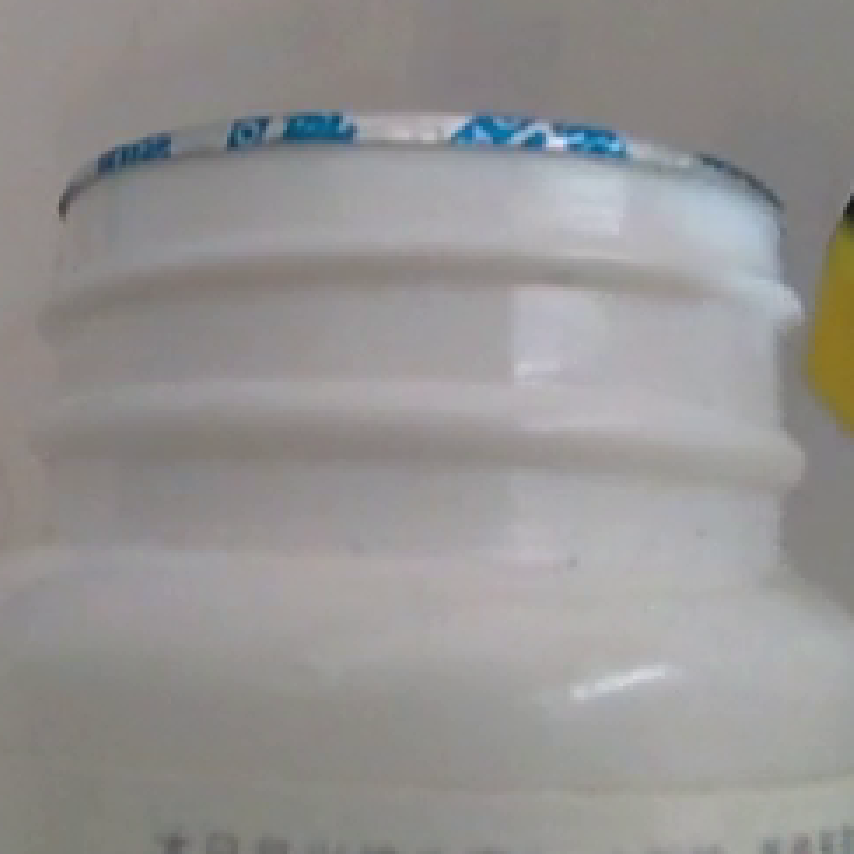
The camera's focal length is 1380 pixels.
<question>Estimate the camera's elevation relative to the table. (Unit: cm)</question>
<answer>~26.8 cm</answer>
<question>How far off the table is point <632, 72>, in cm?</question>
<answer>~0.0 cm</answer>
